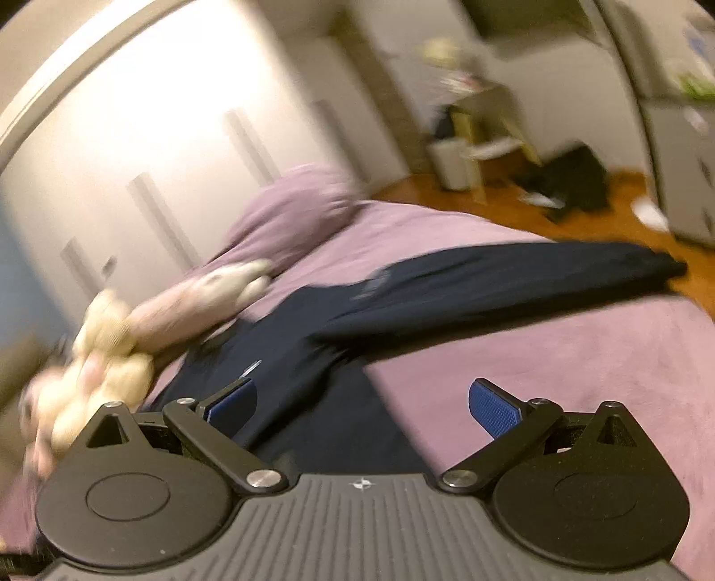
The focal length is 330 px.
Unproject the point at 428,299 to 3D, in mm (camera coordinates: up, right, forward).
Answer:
(3, 74, 374)

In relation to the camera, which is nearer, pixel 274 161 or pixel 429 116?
pixel 274 161

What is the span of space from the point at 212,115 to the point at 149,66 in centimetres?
68.8

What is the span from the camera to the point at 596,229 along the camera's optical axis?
1.167 metres

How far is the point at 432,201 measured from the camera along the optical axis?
2501 mm

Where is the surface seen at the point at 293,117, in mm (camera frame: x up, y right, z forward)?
(1262, -478, 1993)

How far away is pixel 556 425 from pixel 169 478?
91 millimetres

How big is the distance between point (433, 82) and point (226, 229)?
1986mm

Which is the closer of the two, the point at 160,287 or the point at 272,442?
the point at 272,442

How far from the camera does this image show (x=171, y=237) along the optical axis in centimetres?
201.9

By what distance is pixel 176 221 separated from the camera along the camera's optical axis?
1996 mm

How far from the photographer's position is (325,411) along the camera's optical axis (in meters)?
0.326

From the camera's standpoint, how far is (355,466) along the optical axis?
251 mm

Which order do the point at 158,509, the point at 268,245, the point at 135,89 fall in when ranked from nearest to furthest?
1. the point at 158,509
2. the point at 268,245
3. the point at 135,89

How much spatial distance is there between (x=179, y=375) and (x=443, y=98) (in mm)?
1974

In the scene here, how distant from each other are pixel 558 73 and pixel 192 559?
1.995m

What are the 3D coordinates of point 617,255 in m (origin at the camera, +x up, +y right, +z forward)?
(0.046, 0.252, 0.258)

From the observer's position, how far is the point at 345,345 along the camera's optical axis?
387 millimetres

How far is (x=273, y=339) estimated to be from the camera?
21.09 inches

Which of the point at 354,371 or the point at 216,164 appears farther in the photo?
the point at 216,164

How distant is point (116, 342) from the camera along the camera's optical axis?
2.378 feet

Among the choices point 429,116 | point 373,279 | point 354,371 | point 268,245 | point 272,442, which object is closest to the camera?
point 272,442

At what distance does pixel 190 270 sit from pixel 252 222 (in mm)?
1470
